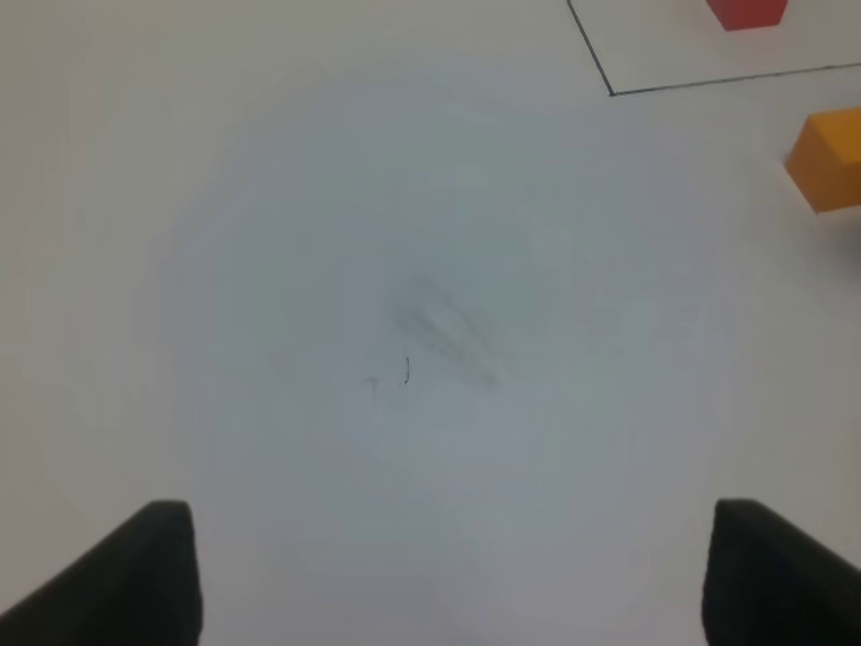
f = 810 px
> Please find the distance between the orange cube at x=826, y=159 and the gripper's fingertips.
40.3 cm.
